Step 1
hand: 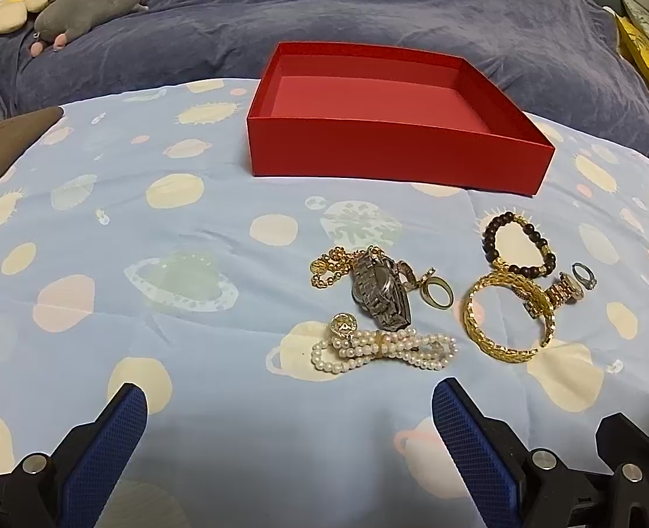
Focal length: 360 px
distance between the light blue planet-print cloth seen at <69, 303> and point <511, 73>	39.3 in
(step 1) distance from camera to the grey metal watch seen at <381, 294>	7.2 in
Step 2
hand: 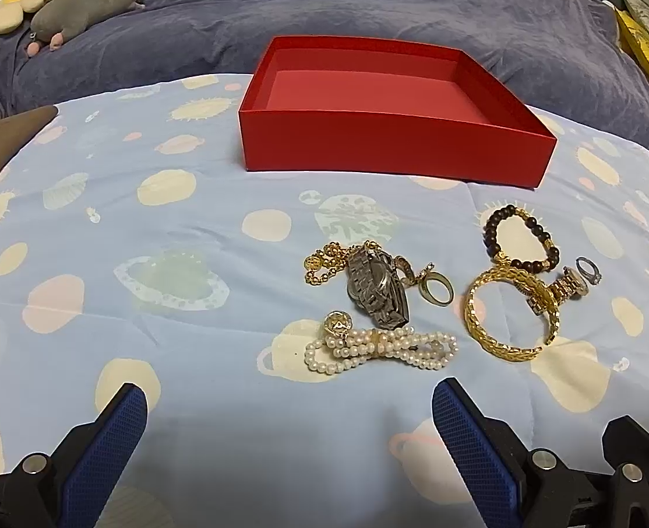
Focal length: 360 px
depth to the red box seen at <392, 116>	8.9 in
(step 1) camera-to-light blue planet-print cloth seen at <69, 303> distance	7.0 in
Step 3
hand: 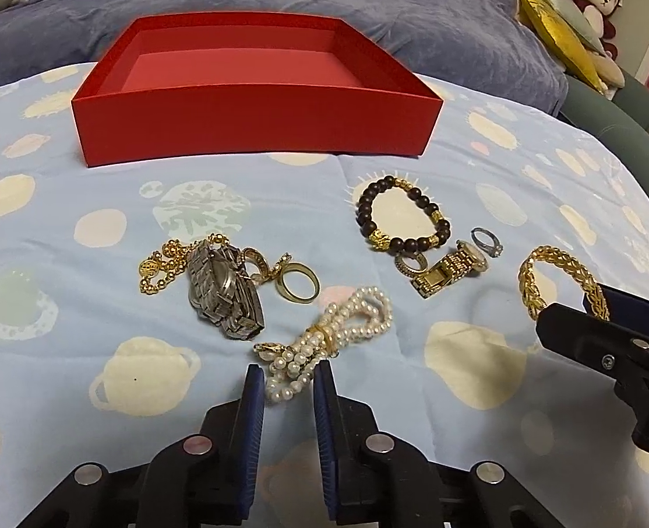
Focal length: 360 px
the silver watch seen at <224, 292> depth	5.6 in
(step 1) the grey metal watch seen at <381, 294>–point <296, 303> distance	1.8 in
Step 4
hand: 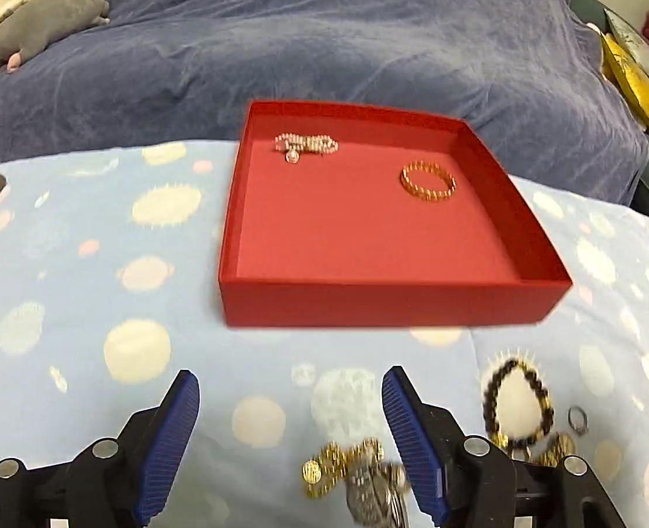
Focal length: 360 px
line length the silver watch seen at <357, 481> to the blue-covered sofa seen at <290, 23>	38.3 in
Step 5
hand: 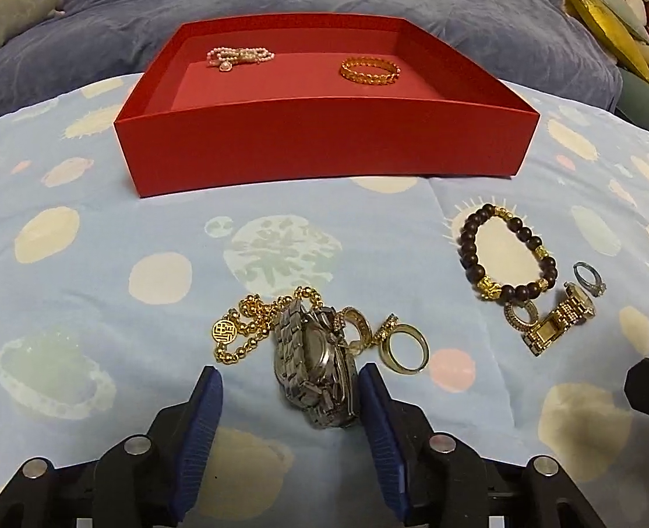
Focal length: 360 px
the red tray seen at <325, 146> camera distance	7.2 in
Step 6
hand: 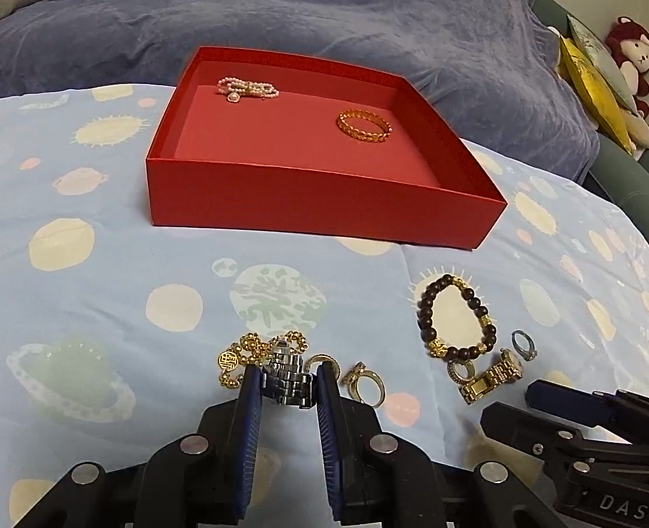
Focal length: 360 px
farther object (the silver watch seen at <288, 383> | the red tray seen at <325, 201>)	the red tray
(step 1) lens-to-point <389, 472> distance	5.3 in
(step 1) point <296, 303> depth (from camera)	7.5 in
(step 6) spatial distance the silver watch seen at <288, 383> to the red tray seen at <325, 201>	4.9 in
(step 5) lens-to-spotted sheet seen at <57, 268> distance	5.7 in
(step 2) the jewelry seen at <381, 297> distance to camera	6.8 in
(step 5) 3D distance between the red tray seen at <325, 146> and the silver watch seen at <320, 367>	4.6 in
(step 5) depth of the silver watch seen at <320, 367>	4.5 in
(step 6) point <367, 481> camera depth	2.7 in
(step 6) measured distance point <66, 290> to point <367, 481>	7.1 in
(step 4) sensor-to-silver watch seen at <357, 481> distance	6.4 in
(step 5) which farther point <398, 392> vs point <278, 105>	point <278, 105>
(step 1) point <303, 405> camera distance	6.0 in
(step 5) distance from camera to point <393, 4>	26.6 in
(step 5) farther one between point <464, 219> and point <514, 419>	point <464, 219>
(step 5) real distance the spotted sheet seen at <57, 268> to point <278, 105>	5.4 in
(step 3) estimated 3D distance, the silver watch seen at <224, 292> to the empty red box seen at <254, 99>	4.8 in
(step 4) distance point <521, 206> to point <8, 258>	17.9 in
